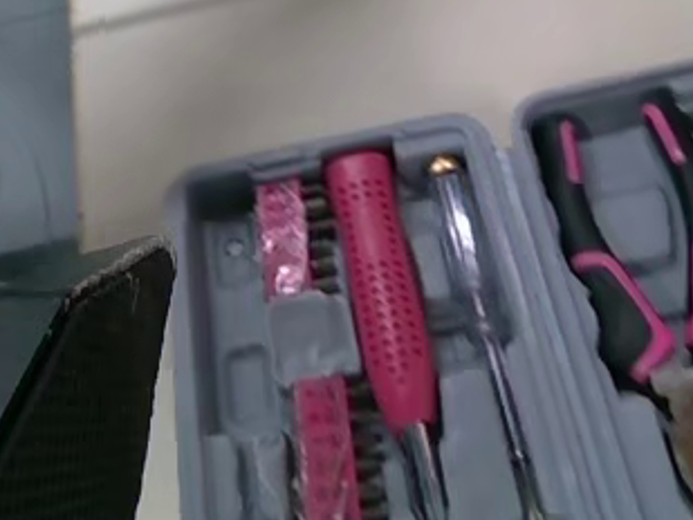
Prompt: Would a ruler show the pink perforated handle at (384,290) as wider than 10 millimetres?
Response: Yes.

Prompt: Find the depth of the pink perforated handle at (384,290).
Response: 289 millimetres.

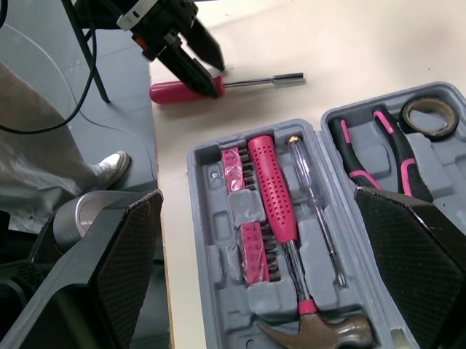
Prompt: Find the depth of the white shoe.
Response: 1168 millimetres.

